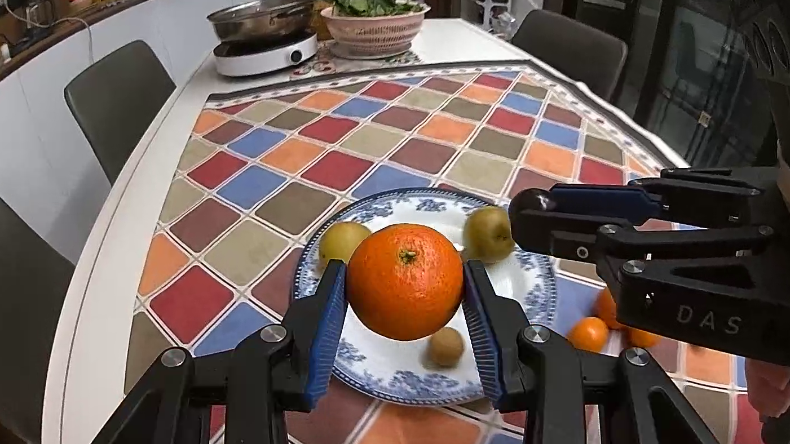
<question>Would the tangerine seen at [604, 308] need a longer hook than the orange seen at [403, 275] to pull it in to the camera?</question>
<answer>Yes.</answer>
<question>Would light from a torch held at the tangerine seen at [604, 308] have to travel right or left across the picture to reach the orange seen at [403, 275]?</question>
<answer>Left.</answer>
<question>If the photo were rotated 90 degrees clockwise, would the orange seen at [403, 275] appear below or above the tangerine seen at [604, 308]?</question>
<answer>Above.</answer>
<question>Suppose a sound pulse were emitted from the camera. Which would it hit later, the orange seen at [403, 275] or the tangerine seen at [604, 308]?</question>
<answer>The tangerine.</answer>
